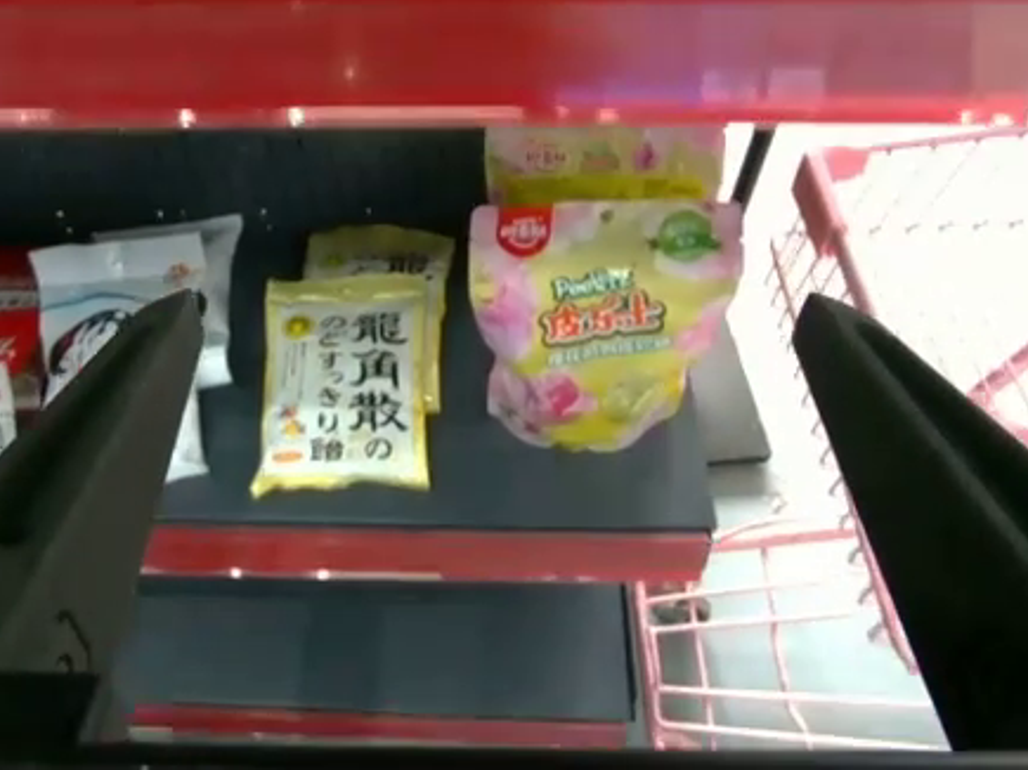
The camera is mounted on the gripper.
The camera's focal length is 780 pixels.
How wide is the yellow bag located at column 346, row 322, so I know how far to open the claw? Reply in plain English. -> The breadth of the yellow bag located at column 346, row 322 is about 12.3cm.
